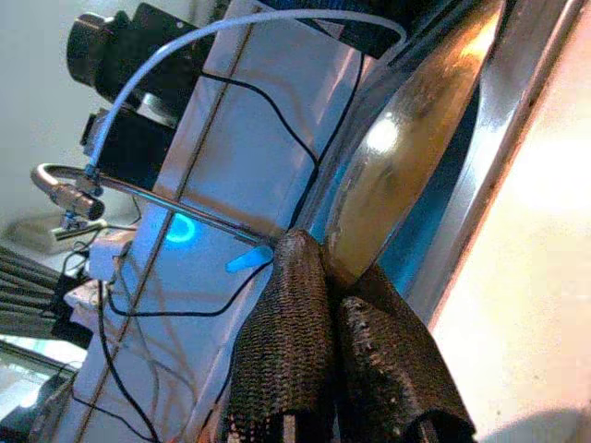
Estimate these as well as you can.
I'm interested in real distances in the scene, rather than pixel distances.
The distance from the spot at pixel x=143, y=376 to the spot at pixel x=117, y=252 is 21.6 cm.
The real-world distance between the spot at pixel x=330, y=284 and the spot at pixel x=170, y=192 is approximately 51.6 cm.
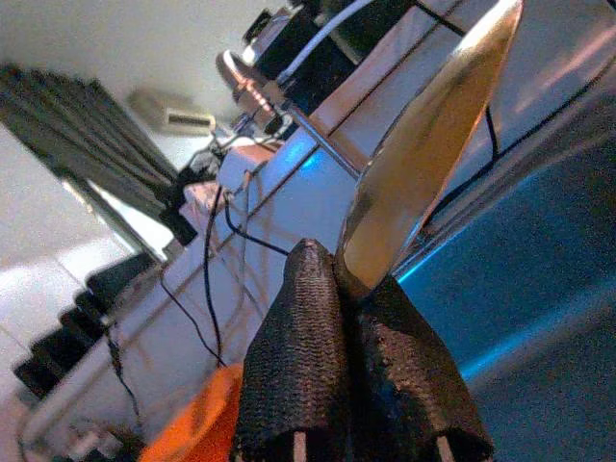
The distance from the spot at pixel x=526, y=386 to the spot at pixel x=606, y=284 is 14.2 cm.
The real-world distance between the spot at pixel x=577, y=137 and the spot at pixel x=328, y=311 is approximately 45.1 cm.
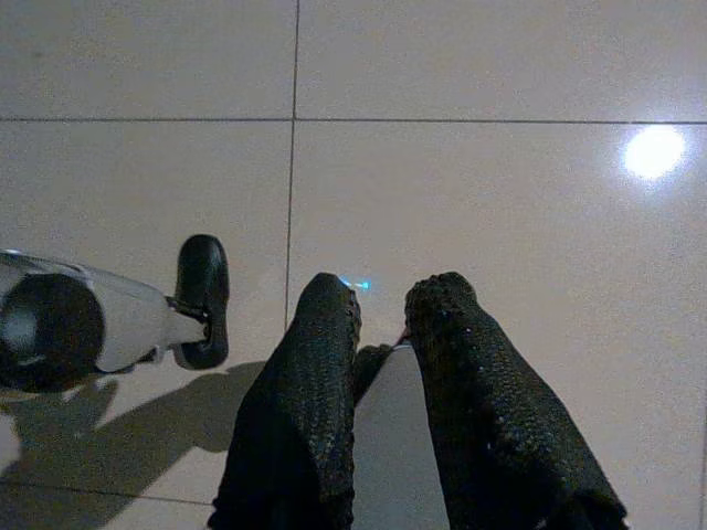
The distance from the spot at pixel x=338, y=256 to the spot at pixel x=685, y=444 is 52.6 cm.
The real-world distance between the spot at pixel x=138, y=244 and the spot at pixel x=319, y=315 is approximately 64.9 cm.
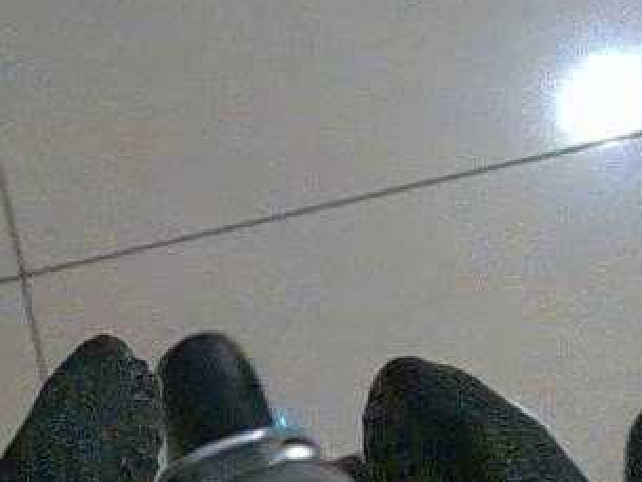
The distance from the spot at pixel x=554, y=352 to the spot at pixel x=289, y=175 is 23.0 cm.
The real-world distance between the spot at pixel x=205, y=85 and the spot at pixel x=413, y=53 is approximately 15.6 cm.
